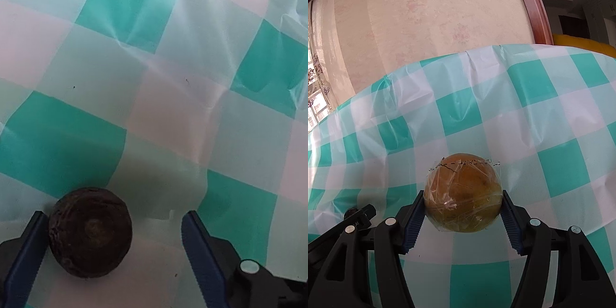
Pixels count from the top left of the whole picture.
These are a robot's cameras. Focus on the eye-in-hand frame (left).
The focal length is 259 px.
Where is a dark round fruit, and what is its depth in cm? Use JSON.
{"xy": [90, 238], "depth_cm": 9.8}
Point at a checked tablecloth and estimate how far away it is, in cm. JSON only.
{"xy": [75, 65], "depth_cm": 14.8}
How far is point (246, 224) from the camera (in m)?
0.14
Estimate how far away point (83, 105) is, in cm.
14.0
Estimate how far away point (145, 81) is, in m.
0.16
